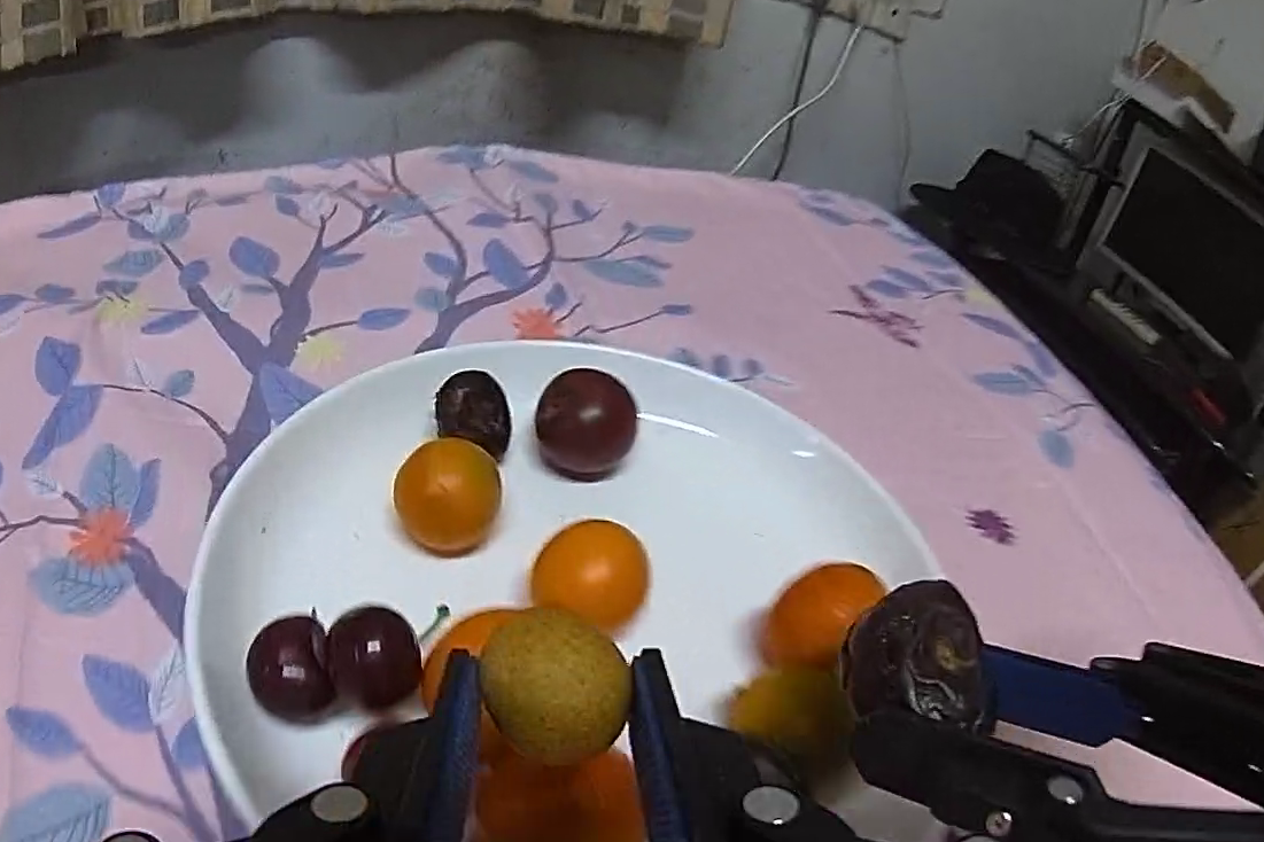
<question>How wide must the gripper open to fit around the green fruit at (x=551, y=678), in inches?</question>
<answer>About 0.9 in across.</answer>
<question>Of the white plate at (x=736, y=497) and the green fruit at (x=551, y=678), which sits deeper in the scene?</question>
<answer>The white plate is more distant.</answer>
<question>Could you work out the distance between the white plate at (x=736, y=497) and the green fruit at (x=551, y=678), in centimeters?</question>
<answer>Just about 19.1 cm.</answer>
